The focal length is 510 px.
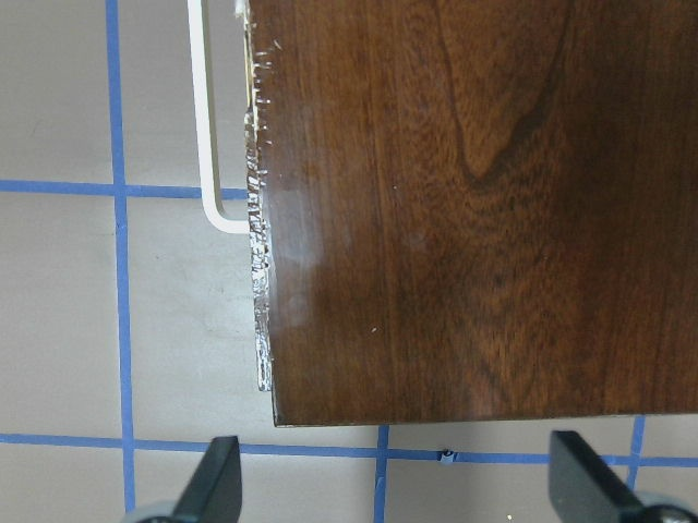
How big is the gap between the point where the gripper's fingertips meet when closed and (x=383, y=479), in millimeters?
356

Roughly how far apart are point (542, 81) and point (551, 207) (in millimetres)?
56

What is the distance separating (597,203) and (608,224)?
12mm

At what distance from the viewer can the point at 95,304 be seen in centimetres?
45.4

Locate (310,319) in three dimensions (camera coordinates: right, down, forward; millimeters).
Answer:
(-20, 27, 238)

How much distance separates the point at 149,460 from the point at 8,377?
0.495 feet

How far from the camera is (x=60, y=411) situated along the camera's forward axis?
1.547 feet

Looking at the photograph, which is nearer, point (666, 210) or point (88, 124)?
point (666, 210)

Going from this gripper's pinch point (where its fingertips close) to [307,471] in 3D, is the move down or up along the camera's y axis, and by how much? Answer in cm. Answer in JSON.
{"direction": "down", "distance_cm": 14.1}

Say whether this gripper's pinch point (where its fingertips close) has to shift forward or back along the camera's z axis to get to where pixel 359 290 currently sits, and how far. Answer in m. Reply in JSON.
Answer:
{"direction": "forward", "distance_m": 0.076}

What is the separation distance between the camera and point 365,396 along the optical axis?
24.5 cm

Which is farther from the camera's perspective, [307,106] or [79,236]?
[79,236]

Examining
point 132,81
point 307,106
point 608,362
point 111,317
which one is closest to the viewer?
point 307,106

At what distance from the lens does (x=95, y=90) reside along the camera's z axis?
42.4 cm

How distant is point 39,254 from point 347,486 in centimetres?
35.3

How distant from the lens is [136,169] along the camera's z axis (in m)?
0.435

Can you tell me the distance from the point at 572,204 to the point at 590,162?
2.0cm

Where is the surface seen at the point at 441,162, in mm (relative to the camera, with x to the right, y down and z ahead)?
(40, -45, 227)

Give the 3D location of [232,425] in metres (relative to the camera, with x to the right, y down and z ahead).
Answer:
(-0.112, 0.152, 0.474)

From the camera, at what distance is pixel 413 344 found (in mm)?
241

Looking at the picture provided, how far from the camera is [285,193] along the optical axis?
22.9 centimetres

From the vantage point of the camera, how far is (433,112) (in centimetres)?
22.3

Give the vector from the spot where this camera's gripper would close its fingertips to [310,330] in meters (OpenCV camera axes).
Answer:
(-0.032, -0.026, 0.079)

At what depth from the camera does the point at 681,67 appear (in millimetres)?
220

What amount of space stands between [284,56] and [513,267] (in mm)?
140

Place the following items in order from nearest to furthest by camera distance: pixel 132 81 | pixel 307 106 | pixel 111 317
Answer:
pixel 307 106
pixel 132 81
pixel 111 317
